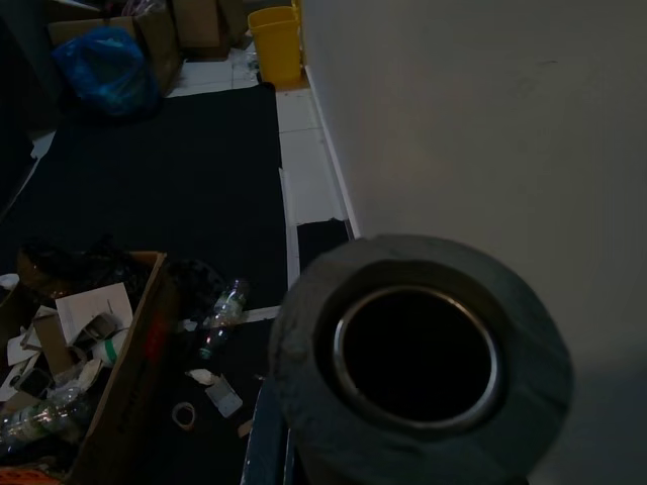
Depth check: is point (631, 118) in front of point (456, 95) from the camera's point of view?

yes

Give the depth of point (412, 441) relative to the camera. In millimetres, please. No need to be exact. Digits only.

73

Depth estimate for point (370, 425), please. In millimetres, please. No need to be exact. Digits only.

75

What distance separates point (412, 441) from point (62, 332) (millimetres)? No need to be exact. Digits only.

932

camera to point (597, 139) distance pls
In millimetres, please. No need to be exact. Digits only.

229

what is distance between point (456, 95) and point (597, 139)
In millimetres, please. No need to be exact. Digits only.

177

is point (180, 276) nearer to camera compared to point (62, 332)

no

